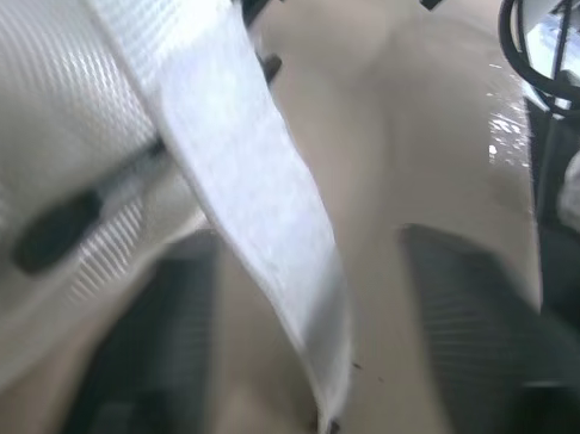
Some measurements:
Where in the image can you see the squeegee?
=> Not found.
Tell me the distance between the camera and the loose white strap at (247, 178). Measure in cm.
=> 7.8
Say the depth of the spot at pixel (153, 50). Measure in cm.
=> 6.3
